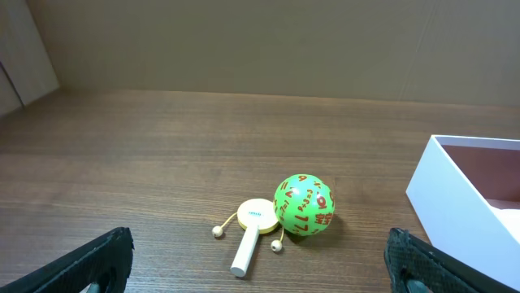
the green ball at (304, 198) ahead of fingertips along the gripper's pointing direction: 14.3 centimetres.
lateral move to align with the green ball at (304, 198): Right: 4.4 centimetres.
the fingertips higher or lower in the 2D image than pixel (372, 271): Higher.
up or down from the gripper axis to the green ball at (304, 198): Down.
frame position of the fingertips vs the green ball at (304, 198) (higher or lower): Lower.
